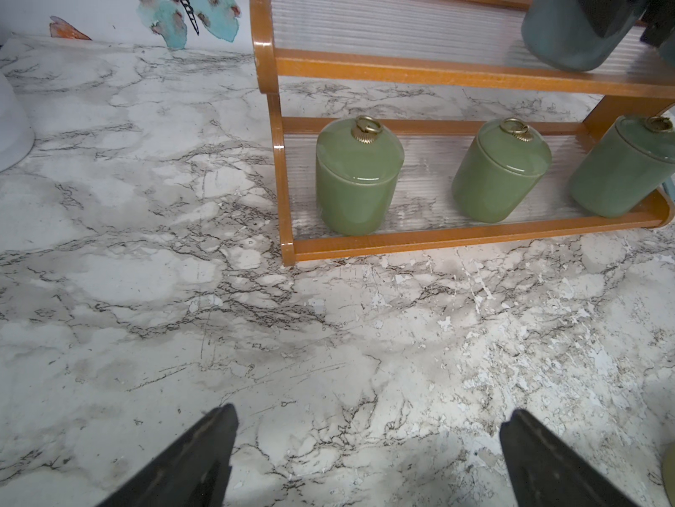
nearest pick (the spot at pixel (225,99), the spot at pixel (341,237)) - the spot at pixel (341,237)
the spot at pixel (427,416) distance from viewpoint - 23 cm
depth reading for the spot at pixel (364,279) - 28 cm
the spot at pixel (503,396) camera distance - 23 cm
